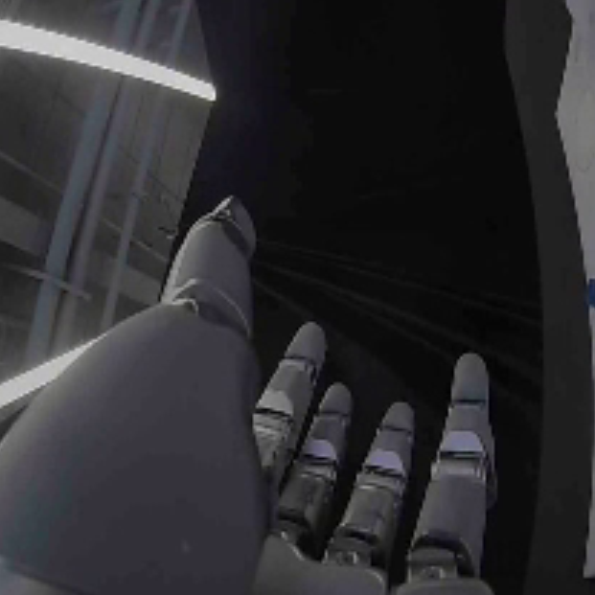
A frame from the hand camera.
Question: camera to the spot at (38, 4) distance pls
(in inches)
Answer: 82.3 in

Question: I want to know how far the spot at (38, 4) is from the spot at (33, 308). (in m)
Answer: 1.845 m

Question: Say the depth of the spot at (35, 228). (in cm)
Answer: 216.2 cm

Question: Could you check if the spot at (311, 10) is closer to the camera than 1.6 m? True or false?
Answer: true

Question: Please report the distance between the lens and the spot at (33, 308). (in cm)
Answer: 229.3 cm

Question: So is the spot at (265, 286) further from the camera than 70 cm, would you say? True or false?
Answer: true

